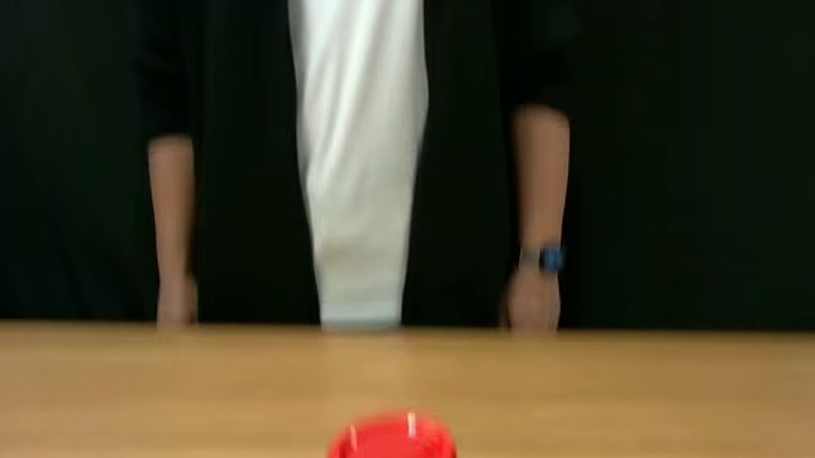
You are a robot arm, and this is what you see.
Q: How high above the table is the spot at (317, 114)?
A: 23.8 cm
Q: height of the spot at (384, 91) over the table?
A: 26.1 cm
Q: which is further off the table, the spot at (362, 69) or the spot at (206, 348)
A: The spot at (362, 69)
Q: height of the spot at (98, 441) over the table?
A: 0.0 cm
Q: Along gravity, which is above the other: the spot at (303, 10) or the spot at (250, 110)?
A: The spot at (303, 10)
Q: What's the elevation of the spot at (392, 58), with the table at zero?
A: 29.5 cm
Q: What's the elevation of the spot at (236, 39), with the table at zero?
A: 31.4 cm
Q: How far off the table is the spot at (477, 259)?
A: 7.0 cm
